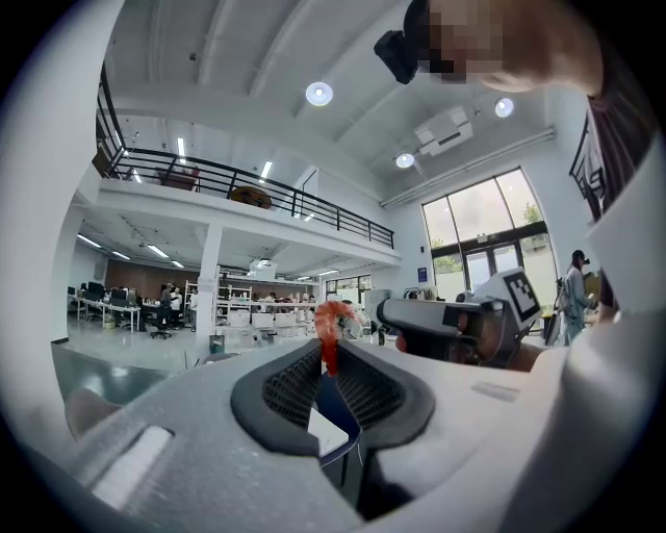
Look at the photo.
Which of the spot at pixel column 383, row 252 and the spot at pixel column 398, row 248 is the camera farther from? Use a full sentence. Out of the spot at pixel column 383, row 252 and the spot at pixel column 398, row 248, the one further from the camera is the spot at pixel column 398, row 248.
How far is the spot at pixel column 216, row 324 located from the spot at pixel column 398, row 248? Use a full sentence. The segment joining the spot at pixel column 216, row 324 and the spot at pixel column 398, row 248 has a length of 5.59 meters.
How far is it from the spot at pixel column 272, row 153 over to the spot at pixel column 278, row 130? Use a full sentence. Going straight from the spot at pixel column 272, row 153 to the spot at pixel column 278, row 130 covers 1.07 meters.
Which is closer to the camera if you compare the spot at pixel column 278, row 130 and the spot at pixel column 272, row 153? Use a full sentence. Comparing the spot at pixel column 278, row 130 and the spot at pixel column 272, row 153, the smaller distance from the camera belongs to the spot at pixel column 278, row 130.
Is it the case that the spot at pixel column 216, row 324 is closer to the camera than the spot at pixel column 329, row 166? Yes
If I'm looking through this camera, how far away is the spot at pixel column 476, row 234? Use a full sentence. Relative to the camera, the spot at pixel column 476, row 234 sits at a depth of 3.61 meters.
how far is the spot at pixel column 383, row 252 from the spot at pixel column 329, row 166 in real life
Use a full sentence. From the spot at pixel column 329, row 166 to the spot at pixel column 383, row 252 it is 3.02 meters.
